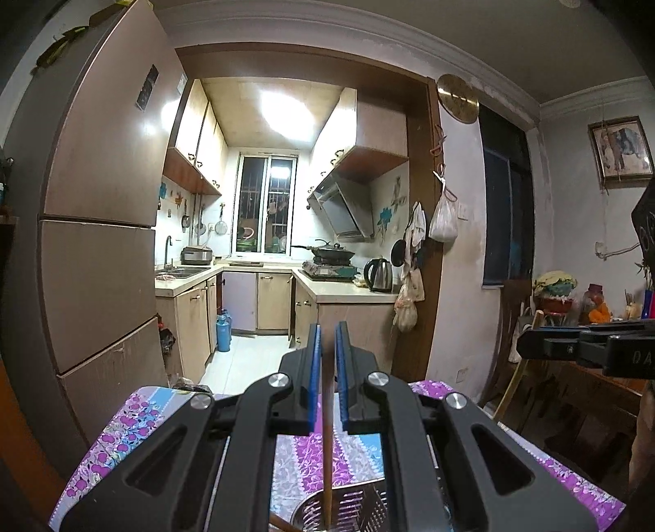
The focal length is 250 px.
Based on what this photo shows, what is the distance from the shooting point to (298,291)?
2.189 meters

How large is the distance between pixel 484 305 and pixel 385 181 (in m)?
1.137

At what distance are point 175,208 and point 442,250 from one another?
2.437m

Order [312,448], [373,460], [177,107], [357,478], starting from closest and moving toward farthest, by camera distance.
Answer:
[357,478], [373,460], [312,448], [177,107]

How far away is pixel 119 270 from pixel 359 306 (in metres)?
1.177

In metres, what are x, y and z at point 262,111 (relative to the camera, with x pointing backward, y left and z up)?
(-1.982, 0.627, 1.516)

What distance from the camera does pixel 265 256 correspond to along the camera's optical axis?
124.91 inches

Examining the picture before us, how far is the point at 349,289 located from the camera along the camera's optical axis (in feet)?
5.212

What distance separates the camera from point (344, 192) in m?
1.918

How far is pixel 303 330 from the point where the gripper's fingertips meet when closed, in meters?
1.801

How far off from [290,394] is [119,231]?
0.779 metres

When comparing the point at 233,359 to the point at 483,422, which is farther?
the point at 233,359

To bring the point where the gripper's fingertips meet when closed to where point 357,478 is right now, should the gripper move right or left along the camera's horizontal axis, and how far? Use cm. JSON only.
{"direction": "right", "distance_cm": 4.2}

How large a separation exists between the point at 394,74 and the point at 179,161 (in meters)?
1.555

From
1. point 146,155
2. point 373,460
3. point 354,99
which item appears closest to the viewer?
point 373,460

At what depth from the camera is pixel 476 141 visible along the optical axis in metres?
1.204

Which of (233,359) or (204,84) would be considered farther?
(233,359)

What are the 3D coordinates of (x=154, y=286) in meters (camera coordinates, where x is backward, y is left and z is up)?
(-0.792, 0.666, -0.059)

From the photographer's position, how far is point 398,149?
1.382m

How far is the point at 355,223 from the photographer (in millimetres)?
1960

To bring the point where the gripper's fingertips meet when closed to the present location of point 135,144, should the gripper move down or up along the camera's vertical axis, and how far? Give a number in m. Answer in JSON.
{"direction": "up", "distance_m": 0.426}

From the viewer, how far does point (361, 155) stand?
1.488 meters

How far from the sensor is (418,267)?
128.0 cm

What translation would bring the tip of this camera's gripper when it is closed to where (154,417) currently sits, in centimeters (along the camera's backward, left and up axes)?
(-20.4, 33.5, -24.7)

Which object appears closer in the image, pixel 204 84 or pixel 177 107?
pixel 177 107

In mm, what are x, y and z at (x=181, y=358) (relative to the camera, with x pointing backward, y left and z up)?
(-1211, 852, -505)

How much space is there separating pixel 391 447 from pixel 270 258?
10.517 feet
